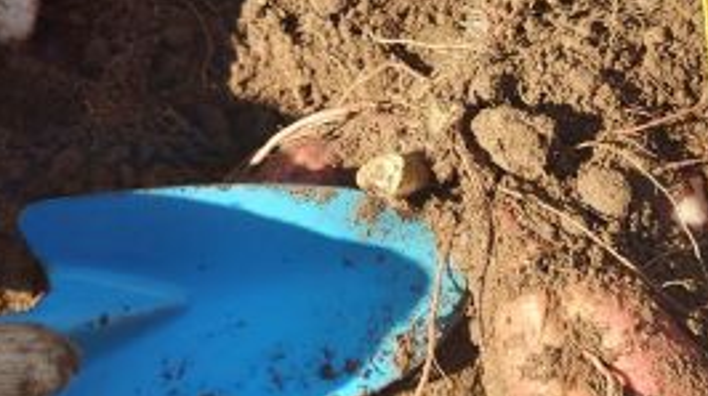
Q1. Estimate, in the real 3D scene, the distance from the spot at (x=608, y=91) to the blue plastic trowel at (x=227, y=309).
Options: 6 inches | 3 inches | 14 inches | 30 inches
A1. 6 inches

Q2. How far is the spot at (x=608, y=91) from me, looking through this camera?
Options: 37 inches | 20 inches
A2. 37 inches

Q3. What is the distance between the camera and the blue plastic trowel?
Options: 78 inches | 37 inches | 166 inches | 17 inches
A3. 37 inches

